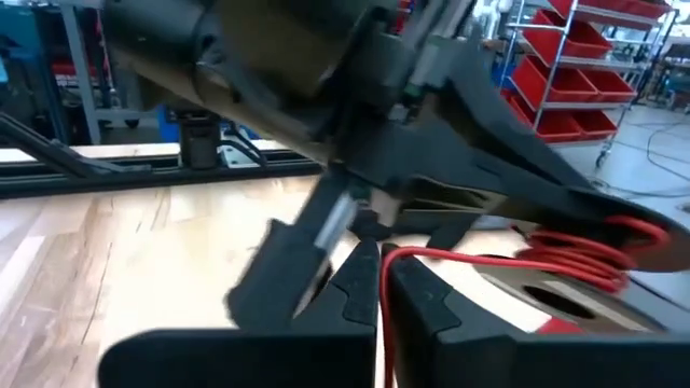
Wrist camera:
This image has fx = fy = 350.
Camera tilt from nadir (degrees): 63
